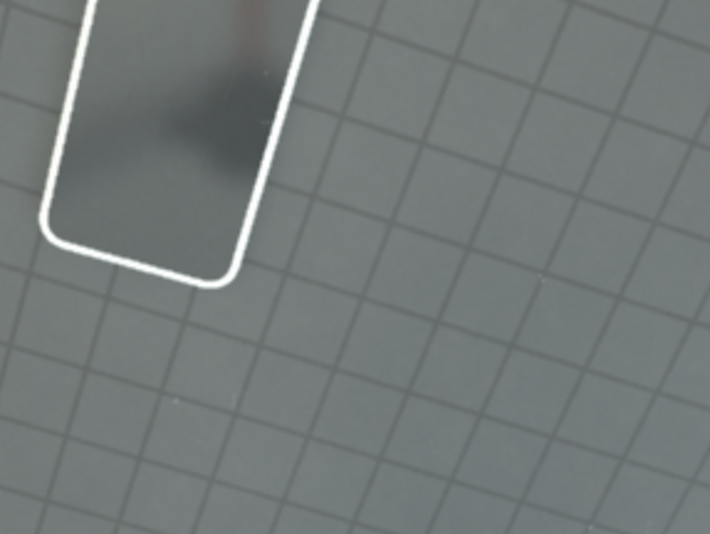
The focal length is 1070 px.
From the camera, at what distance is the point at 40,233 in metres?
0.374

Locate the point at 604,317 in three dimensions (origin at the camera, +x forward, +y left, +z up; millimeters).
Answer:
(402, -90, -19)

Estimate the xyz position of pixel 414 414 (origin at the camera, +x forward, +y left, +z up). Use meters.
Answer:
(0.407, -0.022, -0.056)

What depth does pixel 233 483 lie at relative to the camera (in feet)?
1.339

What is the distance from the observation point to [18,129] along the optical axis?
14.32 inches

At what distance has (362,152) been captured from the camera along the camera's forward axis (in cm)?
37.7

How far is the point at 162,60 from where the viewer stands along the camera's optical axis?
1.162 ft

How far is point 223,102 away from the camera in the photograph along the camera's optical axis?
0.360m

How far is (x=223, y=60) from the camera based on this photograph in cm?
35.6

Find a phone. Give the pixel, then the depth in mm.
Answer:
(191, 38), 353 mm

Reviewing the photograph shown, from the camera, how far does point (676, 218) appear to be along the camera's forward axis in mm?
394
